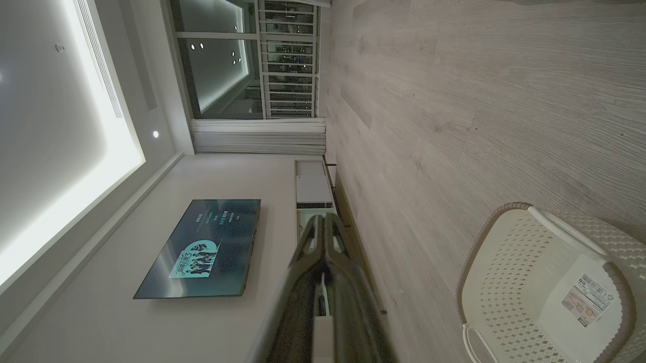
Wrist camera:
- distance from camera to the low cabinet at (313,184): 2.5 meters
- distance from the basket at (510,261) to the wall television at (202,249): 2.0 meters
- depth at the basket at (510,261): 0.5 meters
